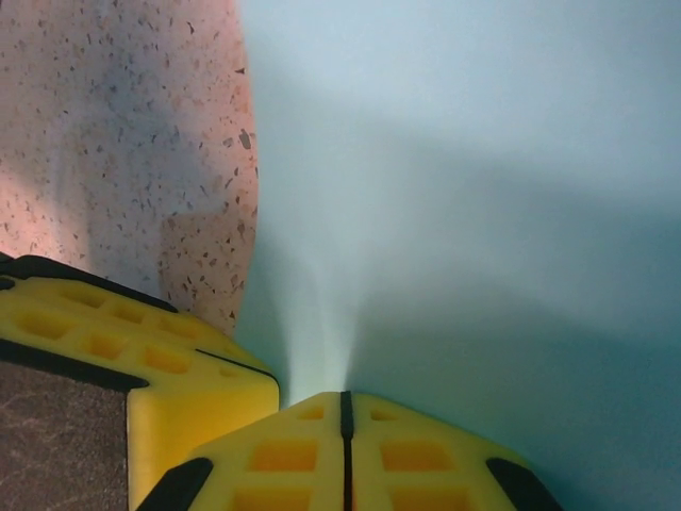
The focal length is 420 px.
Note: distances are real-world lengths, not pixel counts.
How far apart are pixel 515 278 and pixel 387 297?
25mm

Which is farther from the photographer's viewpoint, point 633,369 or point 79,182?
point 79,182

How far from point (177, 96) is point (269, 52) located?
3.4cm

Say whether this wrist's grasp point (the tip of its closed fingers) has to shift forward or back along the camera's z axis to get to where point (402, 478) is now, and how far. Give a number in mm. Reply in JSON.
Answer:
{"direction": "back", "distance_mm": 35}

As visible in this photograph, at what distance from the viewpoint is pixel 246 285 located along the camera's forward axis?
10.8 cm

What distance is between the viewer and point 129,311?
0.103 meters

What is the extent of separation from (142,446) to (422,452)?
49 mm

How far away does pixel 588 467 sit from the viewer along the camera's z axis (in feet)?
0.228

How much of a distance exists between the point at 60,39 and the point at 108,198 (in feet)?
0.188

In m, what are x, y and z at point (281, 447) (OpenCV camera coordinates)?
(-0.010, 0.032, 0.070)

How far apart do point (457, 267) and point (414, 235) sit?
0.010m

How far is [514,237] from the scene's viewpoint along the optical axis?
0.233 ft

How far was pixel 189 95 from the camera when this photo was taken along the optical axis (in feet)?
0.359

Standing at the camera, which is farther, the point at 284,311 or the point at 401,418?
the point at 284,311

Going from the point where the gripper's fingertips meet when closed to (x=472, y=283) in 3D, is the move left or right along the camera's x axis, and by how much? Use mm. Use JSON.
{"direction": "right", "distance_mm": 22}

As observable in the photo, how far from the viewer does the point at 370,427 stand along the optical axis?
73 millimetres

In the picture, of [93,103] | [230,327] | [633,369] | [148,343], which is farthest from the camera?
[93,103]

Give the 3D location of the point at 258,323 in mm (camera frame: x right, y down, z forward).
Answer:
(-22, 16, 107)

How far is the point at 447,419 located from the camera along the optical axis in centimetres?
8.2

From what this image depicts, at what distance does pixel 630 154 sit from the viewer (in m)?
0.060

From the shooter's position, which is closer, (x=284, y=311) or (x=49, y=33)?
(x=284, y=311)

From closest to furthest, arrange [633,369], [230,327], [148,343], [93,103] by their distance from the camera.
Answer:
1. [633,369]
2. [148,343]
3. [230,327]
4. [93,103]

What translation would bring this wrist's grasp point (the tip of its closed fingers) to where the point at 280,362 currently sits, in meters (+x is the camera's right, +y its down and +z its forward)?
(-0.017, -0.009, 0.012)

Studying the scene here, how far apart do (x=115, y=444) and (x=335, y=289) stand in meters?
0.050

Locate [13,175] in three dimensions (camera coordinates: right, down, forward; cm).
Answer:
(-14.0, -3.6, 17.6)

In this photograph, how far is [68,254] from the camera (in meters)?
0.158

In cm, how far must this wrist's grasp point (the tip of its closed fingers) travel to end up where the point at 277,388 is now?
2.0
